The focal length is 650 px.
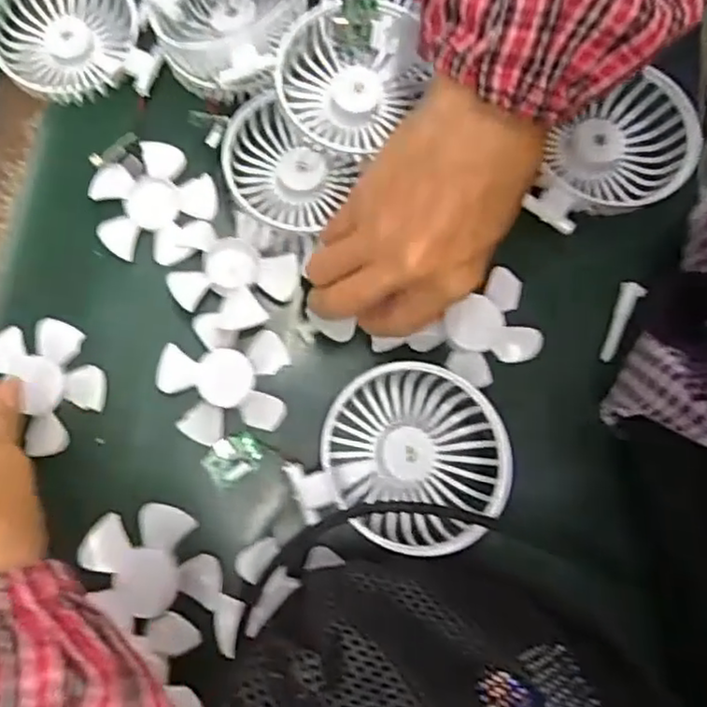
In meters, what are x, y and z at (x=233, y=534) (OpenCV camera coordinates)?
(-0.065, 0.094, 0.353)

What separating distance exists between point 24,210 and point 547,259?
0.312 m

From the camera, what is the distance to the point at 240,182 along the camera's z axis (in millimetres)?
374

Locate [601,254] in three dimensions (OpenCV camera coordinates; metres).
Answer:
(0.138, -0.059, 0.394)

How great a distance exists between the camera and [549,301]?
403 millimetres

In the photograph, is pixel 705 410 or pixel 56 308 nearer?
pixel 705 410

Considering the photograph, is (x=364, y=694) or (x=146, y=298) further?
(x=146, y=298)

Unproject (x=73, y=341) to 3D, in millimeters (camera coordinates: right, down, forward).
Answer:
(-159, -6, 349)

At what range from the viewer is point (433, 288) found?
0.291 meters

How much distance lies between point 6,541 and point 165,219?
0.207 meters

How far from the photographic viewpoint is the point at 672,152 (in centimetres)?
39.2

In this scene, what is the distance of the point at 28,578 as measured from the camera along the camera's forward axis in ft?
0.649

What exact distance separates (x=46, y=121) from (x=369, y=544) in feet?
0.985

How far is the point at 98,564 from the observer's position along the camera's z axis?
1.090 ft

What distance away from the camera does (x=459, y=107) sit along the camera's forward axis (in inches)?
10.43

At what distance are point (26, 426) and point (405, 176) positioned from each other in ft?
0.793

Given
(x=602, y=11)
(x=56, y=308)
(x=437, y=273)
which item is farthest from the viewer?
(x=56, y=308)

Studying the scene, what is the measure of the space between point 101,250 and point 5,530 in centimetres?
19.5

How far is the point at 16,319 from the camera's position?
34.6cm

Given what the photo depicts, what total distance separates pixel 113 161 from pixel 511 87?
9.05 inches

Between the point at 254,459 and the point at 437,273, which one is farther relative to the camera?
the point at 254,459

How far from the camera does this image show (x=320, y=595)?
294 millimetres

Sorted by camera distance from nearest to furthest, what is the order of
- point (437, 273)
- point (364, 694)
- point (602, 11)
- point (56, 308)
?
point (602, 11), point (364, 694), point (437, 273), point (56, 308)
